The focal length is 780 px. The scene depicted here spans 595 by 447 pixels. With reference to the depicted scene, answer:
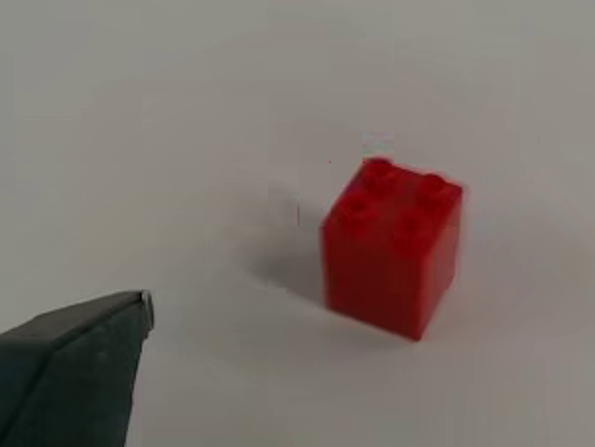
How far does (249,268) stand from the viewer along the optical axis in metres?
0.244

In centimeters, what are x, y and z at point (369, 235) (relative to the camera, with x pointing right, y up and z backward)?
(1.9, -0.3, -20.1)

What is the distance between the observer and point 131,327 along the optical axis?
0.099 metres

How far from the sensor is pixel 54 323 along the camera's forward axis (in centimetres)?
8.8

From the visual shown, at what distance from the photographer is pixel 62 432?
3.00 inches

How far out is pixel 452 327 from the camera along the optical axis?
0.725 ft

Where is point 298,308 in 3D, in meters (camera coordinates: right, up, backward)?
(0.000, -0.025, -0.232)

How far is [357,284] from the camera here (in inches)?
8.45

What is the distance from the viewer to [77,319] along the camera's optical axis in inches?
3.51

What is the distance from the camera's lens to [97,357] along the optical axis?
0.284 feet

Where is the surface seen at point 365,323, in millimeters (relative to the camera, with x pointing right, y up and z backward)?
(20, -29, -225)

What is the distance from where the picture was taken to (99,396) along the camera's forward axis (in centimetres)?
8.7
